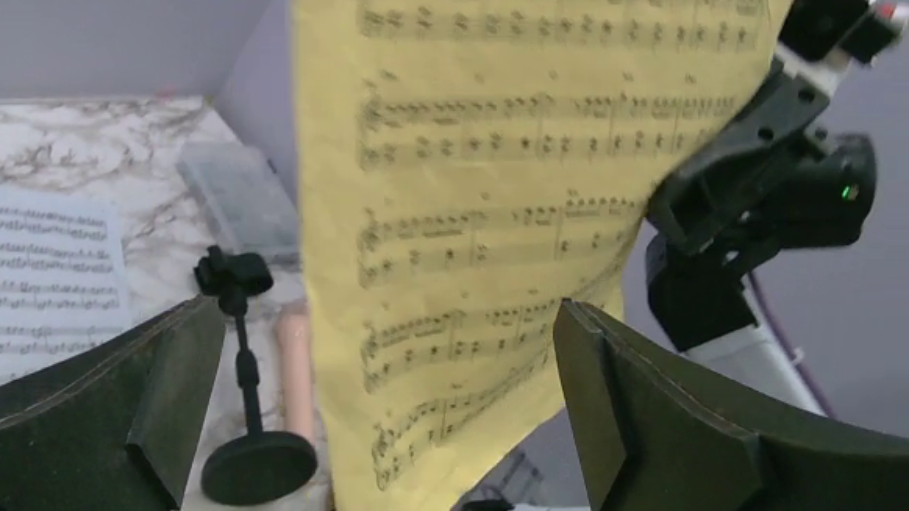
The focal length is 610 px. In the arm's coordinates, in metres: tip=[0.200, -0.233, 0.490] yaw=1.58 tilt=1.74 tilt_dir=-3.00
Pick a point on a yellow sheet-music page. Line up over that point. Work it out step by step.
Yellow sheet-music page: at (528, 30)
Where the gripper would land: below the image
Offset right in the image ≈ 0.010 m
Offset up in the image ≈ 0.082 m
Image right, in the arm's axes = (cos(yaw), sin(yaw)) = (cos(1.58), sin(1.58)) = (-0.009, 1.000)
Image up, in the arm's axes = (-sin(yaw), cos(yaw)) = (-1.000, -0.009)
Move = offset right × image right + offset up × image up = 0.010 × (-0.009, 1.000) + 0.082 × (-1.000, -0.009) = (-0.082, 0.009) m
New position = tip + move = (0.200, -0.233) + (-0.082, 0.009) = (0.118, -0.224) m
Distance to move = √((-0.082)² + 0.009²) = 0.082 m
Lined up already (within 0.02 m)? 0.082 ≥ 0.02, so no
